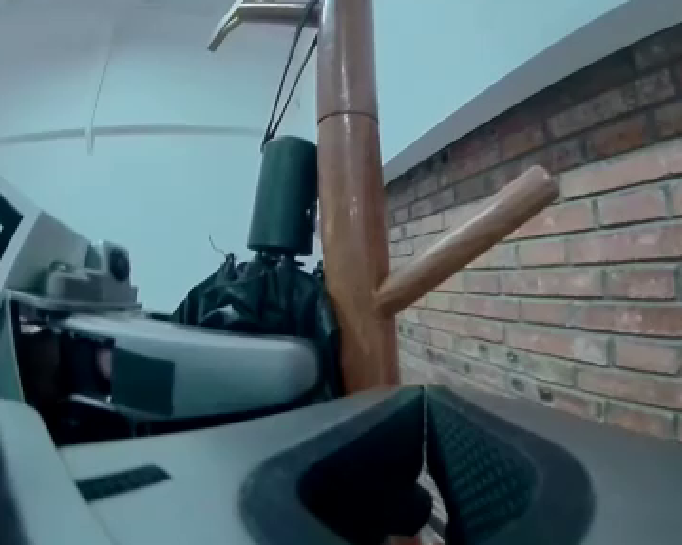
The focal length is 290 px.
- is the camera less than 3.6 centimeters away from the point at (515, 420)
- nope
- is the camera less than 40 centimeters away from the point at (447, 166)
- nope
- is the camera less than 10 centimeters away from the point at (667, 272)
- nope
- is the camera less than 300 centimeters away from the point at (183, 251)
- yep
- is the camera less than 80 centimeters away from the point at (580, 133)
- yep
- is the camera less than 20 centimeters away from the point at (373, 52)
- yep
